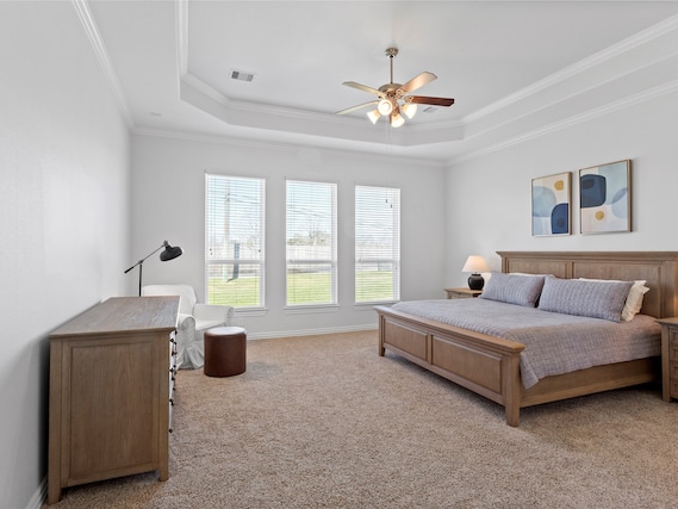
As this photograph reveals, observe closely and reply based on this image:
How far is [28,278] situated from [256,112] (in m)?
3.75

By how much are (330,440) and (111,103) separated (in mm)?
3485

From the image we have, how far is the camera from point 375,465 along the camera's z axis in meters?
2.30

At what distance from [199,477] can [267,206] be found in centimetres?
395

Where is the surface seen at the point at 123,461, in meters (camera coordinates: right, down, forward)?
(-1.13, 1.08, 2.02)

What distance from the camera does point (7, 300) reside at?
5.05 ft

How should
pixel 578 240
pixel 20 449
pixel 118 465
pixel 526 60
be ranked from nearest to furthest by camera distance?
pixel 20 449 → pixel 118 465 → pixel 526 60 → pixel 578 240

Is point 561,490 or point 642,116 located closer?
point 561,490

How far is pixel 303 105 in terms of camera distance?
16.3 ft

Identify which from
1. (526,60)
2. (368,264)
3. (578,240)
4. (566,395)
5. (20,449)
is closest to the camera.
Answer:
(20,449)

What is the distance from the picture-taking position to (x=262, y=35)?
3364 millimetres

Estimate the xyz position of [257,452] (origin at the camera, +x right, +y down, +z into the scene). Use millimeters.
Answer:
(-510, 1243, 2442)

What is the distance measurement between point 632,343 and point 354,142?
3.98 metres

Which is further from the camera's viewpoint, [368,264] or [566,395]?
[368,264]

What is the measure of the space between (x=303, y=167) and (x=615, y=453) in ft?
15.7

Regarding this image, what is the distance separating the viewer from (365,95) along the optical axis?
462cm

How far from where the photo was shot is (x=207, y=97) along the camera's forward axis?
4441mm

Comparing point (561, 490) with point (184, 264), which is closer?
point (561, 490)

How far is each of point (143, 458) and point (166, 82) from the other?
317 cm

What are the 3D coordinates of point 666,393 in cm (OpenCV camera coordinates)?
(275, 117, 329)

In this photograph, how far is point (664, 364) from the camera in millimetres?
3313

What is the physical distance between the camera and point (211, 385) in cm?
362

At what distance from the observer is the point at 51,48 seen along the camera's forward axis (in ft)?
6.56
